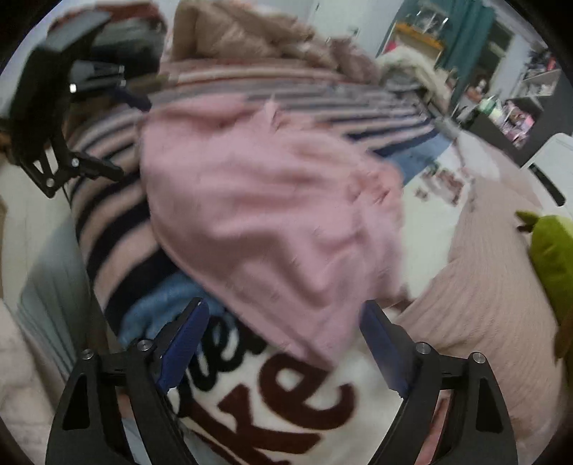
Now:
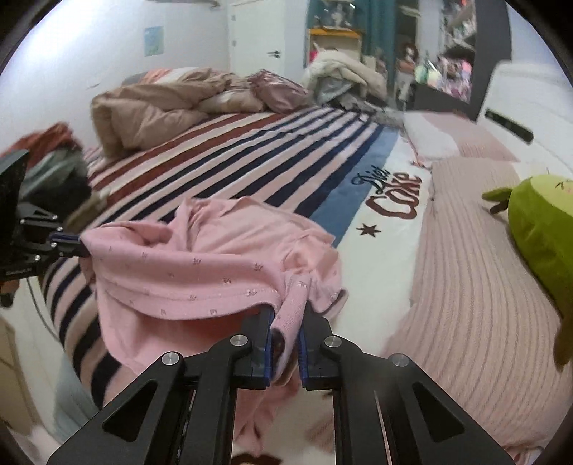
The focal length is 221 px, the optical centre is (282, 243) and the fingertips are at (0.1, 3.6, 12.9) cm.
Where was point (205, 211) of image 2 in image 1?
[286, 117]
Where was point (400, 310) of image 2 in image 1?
[440, 263]
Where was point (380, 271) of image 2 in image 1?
[427, 228]
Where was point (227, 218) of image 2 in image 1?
[304, 132]
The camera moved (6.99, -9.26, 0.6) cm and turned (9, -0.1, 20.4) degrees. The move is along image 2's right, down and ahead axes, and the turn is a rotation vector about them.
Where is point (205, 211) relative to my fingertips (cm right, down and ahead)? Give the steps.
In image 1: (286, 117)
Lens distortion: noticeable, but triangulation still works here
With the camera's turn undone = (286, 117) rotated by (-9, 0.1, -20.4) degrees = (251, 165)
Disparity in x = 251 − 205 = 46 px
Pixels from centre = 251 − 282 = -31 px
Depth = (focal length × move right − pixels from centre × move ahead) ÷ disparity = (221 × 6.99 − (-31) × 0.6) ÷ 46 = (1544.79 − (-18.6)) ÷ 46 = 1563.39 ÷ 46 = 34.0 cm
Right of the camera ≈ -12.5 cm
Down from the camera ≈ -5.1 cm
From the fingertips = (right, down, depth) − fingertips = (-12.5, -5.1, 34.0) − (0.1, 3.6, 12.9) = (-12.6, -8.7, 21.1) cm
Between the fingers? no
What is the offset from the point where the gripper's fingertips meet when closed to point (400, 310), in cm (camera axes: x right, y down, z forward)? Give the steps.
In image 1: (440, 263)
Lens distortion: too large to triangulate
Depth ≈ 23.4 cm
Right of the camera ≈ 14.5 cm
Down from the camera ≈ 8.2 cm
From the fingertips = (right, down, depth) − fingertips = (14.5, 8.2, 23.4) − (0.1, 3.6, 12.9) = (14.4, 4.6, 10.5) cm
Between the fingers? no
